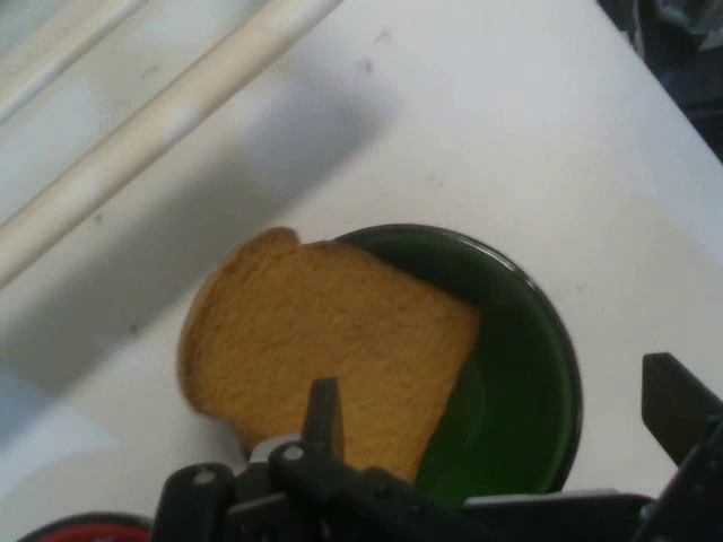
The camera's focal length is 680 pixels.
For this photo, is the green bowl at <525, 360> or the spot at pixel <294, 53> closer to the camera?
The green bowl at <525, 360>.

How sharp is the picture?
Soft and slightly blurry

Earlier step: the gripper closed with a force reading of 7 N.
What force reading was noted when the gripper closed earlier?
7 N

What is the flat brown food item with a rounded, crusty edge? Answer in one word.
Bread

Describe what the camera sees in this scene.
A slice of brown bread rests partly in a round dark green dish on a white surface, hanging over one side. Pale rod-like bars cross the upper left, and black gripper parts reach in from the bottom and right. Part of something red with a dark rim shows at the bottom left corner.

